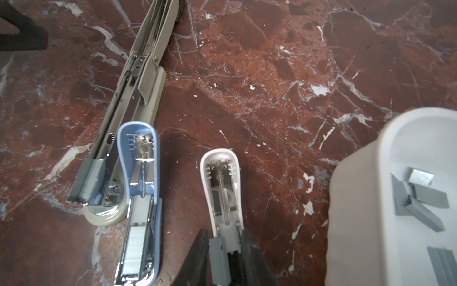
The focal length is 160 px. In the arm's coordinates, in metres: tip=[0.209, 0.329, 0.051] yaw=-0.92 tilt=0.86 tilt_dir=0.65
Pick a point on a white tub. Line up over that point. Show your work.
White tub: pixel (378, 243)
Where the gripper would land: (220, 232)
Offset right in the picture ≈ 0.075 m
Offset up in the picture ≈ -0.002 m
Picture right, in the arm's axes = (cos(yaw), sin(yaw)) = (cos(-0.92), sin(-0.92)) = (0.606, -0.796)
Picture up, in the arm's axes = (-sin(yaw), cos(yaw)) = (0.796, 0.606)
Move = offset right × picture right + offset up × picture up = 0.075 × (0.606, -0.796) + (-0.002) × (0.796, 0.606) = (0.044, -0.061) m
New position = tip + move = (0.209, 0.329) + (0.044, -0.061) = (0.253, 0.268) m
Length of the move = √(0.044² + (-0.061)²) = 0.075 m
Already lined up (within 0.02 m)? 0.075 ≥ 0.02, so no
